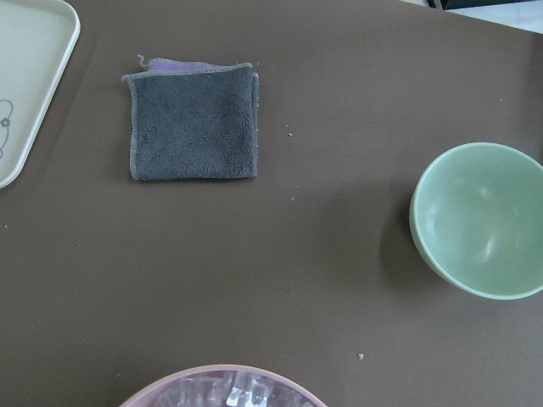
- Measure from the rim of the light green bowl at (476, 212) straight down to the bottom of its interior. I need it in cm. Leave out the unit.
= 5
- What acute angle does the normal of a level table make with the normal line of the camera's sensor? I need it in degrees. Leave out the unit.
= 14
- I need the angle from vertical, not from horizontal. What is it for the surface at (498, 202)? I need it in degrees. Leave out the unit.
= 51
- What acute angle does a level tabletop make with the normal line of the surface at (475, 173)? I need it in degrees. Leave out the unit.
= 38
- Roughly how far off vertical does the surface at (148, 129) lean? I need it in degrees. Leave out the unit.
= 87
